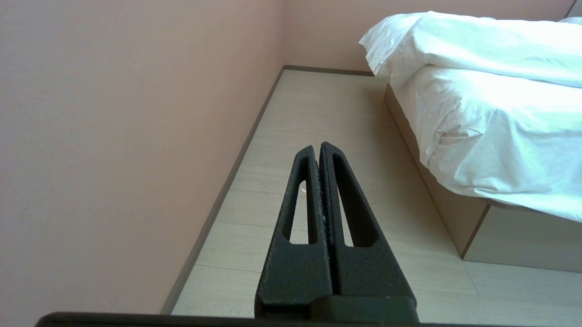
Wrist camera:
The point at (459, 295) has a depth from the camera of 86.9 cm.
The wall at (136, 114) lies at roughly 55.0 cm from the camera.
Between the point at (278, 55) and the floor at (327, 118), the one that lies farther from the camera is the point at (278, 55).
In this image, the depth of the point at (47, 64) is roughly 35.7 cm.
